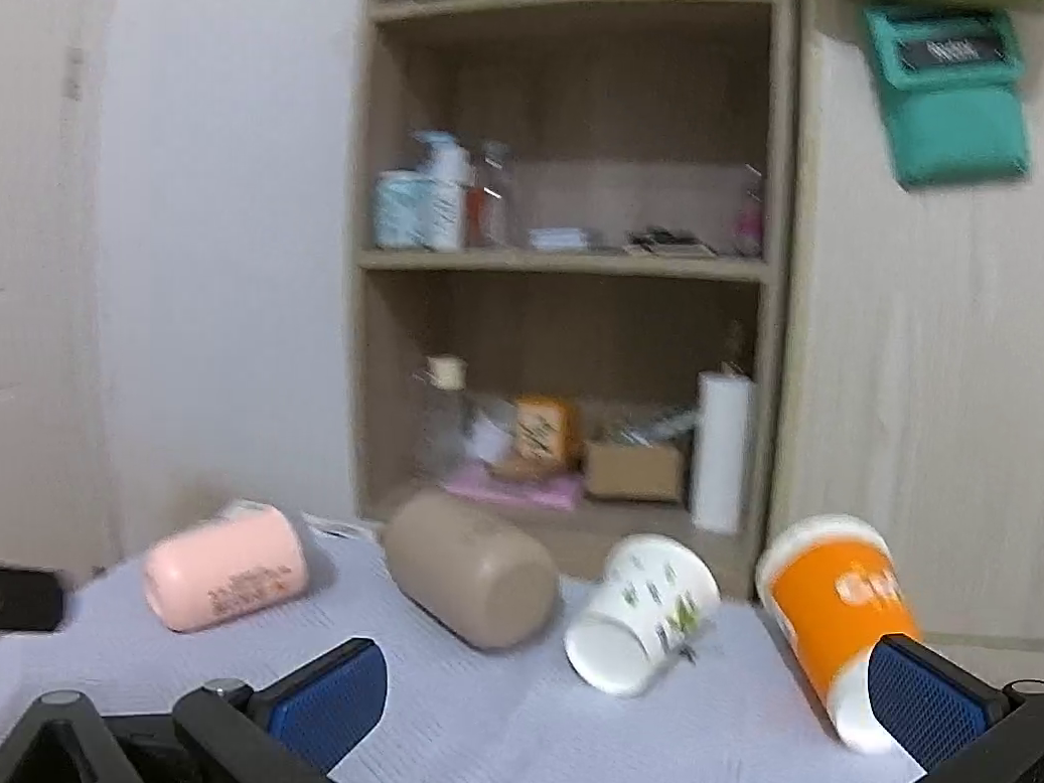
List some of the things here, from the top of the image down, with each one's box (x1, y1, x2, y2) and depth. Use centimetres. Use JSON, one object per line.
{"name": "teal pouch", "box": [865, 5, 1030, 188], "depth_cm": 55.2}
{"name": "white paper roll", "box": [691, 373, 754, 534], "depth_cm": 83.7}
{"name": "brown cardboard box", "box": [584, 443, 686, 503], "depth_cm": 93.5}
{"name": "pink cup", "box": [143, 506, 309, 632], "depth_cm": 42.1}
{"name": "orange and white cup", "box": [756, 515, 918, 753], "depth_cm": 41.5}
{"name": "white paper cup", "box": [565, 535, 721, 696], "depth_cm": 42.0}

